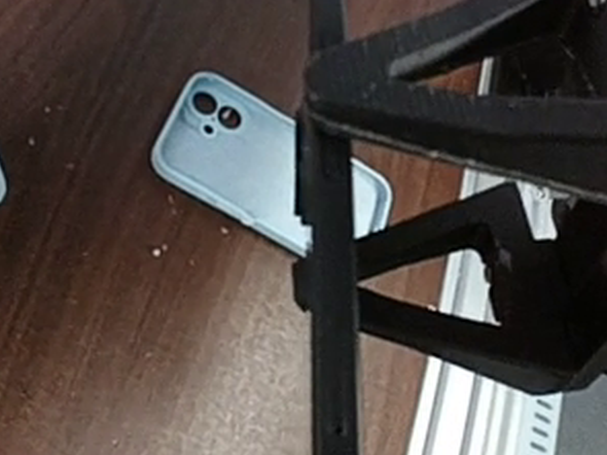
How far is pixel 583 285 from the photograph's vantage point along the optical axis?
0.571 feet

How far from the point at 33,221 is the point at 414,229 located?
220 mm

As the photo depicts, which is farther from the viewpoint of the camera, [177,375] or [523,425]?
[523,425]

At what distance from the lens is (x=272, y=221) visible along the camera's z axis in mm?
410

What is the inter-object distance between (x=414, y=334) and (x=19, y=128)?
25.9 centimetres

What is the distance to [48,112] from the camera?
1.186 feet

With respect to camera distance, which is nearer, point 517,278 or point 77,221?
point 517,278

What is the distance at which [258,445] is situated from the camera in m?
0.363

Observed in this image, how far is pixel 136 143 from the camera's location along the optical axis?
0.385 m

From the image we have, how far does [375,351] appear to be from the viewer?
0.421m

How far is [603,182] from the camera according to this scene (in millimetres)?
116

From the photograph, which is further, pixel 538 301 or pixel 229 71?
pixel 229 71

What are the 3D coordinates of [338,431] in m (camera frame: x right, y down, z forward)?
(0.005, 0.031, 0.103)

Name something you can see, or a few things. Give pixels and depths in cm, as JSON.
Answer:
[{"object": "phone", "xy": [334, 324], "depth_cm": 11.3}]

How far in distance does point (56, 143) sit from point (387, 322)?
24.4 cm

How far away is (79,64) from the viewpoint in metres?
0.381

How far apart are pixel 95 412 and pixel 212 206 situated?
0.136 metres

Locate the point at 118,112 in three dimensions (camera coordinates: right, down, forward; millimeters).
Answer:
(-107, -65, 385)
